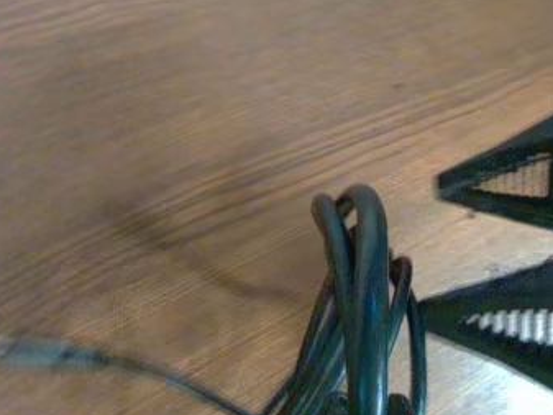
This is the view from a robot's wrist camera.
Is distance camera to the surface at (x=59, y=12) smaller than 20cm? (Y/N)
N.

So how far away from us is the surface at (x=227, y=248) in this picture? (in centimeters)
34.7cm.

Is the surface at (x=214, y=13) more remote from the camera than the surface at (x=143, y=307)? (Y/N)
Y.

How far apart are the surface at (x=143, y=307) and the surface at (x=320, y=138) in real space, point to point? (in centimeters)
16.6cm.

